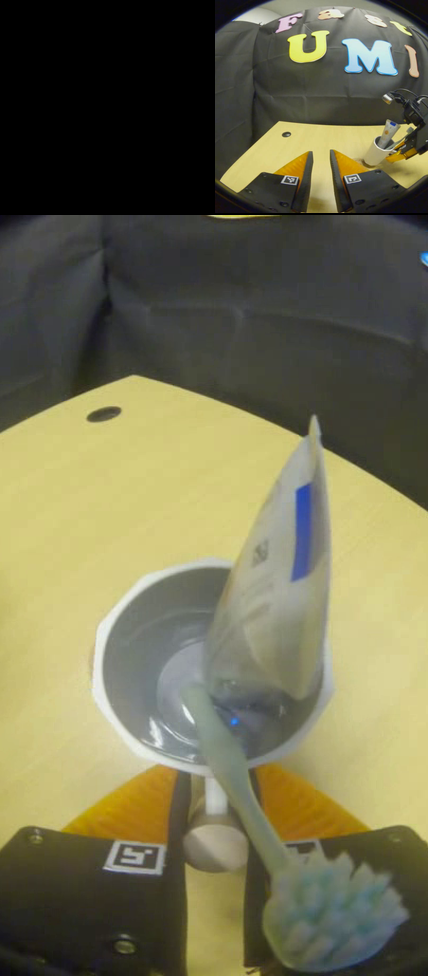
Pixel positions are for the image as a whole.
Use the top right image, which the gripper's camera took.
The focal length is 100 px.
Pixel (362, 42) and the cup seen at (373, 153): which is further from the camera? Pixel (362, 42)
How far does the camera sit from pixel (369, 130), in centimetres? 59.5 centimetres
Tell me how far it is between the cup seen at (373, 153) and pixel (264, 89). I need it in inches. 39.7 inches
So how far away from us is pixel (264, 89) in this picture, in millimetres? 804 millimetres
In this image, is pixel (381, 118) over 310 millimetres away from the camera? Yes
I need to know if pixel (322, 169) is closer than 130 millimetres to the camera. No
